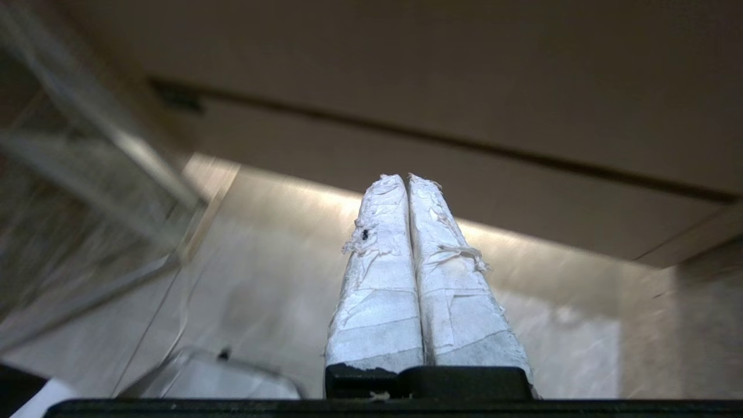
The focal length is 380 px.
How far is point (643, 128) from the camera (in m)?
0.46
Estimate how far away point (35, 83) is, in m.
0.63
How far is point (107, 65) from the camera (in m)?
0.70
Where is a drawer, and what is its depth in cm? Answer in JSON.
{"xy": [464, 191], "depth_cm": 72.3}
